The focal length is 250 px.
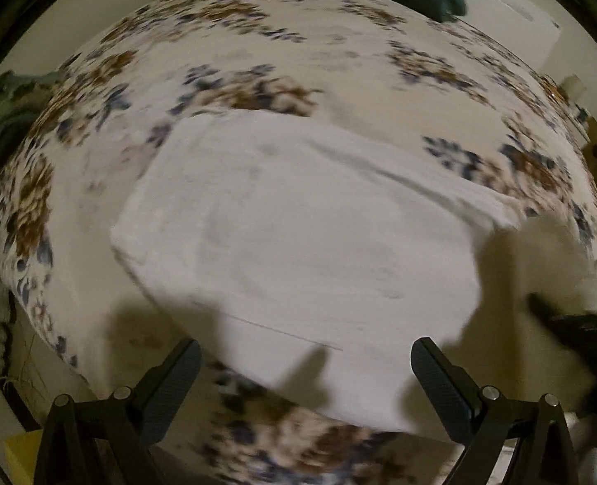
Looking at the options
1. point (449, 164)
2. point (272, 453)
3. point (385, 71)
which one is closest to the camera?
point (272, 453)

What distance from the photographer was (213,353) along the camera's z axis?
16.6cm

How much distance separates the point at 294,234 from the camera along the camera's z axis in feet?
0.639

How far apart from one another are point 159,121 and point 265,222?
0.618ft

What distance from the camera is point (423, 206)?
211 mm

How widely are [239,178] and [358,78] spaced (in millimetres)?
223

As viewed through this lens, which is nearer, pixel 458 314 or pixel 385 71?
pixel 458 314

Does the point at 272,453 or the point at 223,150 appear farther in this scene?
the point at 223,150

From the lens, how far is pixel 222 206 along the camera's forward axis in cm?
19.8

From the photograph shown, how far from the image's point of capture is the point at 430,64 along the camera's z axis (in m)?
0.341

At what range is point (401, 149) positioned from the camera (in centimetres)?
24.3

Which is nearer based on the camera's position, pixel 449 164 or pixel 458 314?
pixel 458 314

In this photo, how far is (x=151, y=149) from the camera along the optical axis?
22.2 centimetres

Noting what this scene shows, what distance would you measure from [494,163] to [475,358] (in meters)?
0.257

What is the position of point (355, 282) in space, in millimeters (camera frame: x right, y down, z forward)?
(43, 30, 186)

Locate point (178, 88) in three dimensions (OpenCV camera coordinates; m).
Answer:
(-0.157, -0.204, 0.258)

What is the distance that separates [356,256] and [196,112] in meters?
0.232

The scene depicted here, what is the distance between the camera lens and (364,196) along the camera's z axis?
0.686 ft

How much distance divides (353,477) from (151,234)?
27.3cm

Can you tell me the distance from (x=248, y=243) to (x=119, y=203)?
0.473 feet

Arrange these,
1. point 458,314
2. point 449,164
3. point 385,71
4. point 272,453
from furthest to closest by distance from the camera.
point 385,71 > point 449,164 > point 458,314 > point 272,453

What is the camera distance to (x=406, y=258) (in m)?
0.195

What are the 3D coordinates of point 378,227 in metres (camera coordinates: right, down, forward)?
(0.066, -0.013, 0.202)
